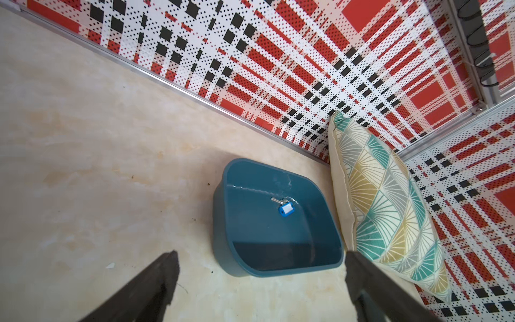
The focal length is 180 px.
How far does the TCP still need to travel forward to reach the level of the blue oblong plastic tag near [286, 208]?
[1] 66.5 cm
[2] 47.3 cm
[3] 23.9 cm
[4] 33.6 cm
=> 3
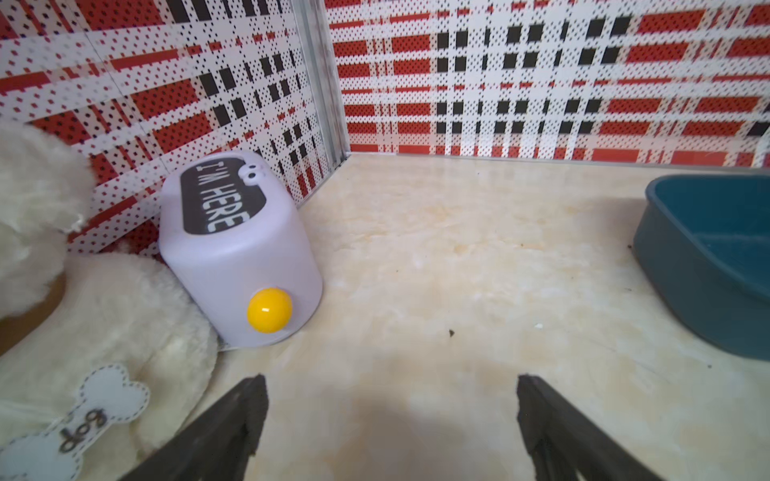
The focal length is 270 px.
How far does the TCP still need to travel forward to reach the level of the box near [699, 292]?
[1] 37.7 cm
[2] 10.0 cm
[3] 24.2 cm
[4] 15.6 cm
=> 2
